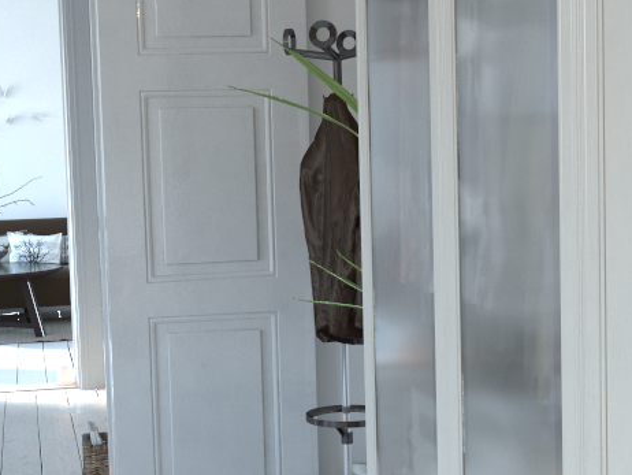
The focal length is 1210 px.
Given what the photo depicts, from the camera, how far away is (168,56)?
382 centimetres

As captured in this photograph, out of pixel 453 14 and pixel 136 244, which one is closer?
pixel 453 14

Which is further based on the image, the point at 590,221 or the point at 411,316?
the point at 411,316

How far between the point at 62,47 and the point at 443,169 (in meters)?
5.46

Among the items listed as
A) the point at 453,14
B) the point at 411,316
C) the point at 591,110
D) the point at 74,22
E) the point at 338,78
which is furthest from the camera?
the point at 74,22

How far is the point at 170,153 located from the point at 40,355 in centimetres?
469

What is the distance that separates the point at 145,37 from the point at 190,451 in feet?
4.36

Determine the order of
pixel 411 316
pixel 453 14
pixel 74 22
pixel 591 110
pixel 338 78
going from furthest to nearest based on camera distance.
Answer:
pixel 74 22
pixel 411 316
pixel 338 78
pixel 453 14
pixel 591 110

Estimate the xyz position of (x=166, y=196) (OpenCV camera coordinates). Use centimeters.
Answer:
(-48, -13, 384)

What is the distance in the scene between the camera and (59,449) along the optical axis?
17.7 ft

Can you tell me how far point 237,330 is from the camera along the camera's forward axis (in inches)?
154

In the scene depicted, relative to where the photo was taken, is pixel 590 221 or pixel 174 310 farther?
pixel 174 310

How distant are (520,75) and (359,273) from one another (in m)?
0.84

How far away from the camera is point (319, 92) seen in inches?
159

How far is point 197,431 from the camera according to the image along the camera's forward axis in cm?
390

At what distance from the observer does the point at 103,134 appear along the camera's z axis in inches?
149

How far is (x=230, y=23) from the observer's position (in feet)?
12.7

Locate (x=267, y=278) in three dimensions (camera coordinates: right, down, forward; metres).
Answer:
(-0.16, 0.13, 3.93)

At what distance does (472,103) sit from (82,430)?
2.73 meters

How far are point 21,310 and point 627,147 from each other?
9.81 meters

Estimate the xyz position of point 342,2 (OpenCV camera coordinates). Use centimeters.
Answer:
(9, -78, 403)

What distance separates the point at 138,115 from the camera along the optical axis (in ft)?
12.5

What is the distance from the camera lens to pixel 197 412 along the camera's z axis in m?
3.90
